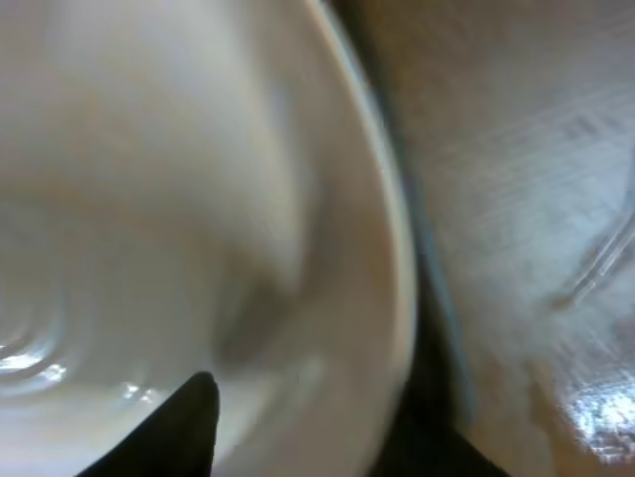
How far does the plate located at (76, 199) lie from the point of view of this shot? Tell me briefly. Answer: It's about 3.7 inches away.
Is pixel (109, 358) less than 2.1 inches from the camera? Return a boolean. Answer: False
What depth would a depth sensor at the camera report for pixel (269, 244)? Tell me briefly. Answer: Approximately 3.6 inches.
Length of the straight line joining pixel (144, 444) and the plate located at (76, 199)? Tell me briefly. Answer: Roughly 2.3 inches.
